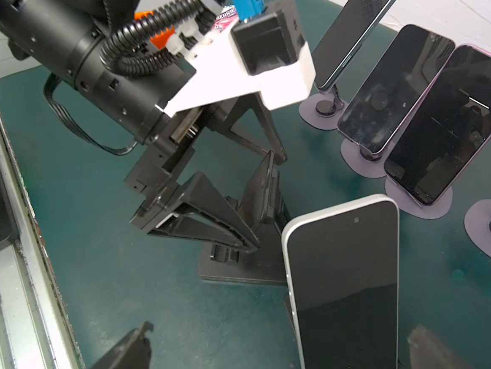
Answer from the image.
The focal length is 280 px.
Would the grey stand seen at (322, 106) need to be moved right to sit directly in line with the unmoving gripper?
No.

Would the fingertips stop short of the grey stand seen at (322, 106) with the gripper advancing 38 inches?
No.

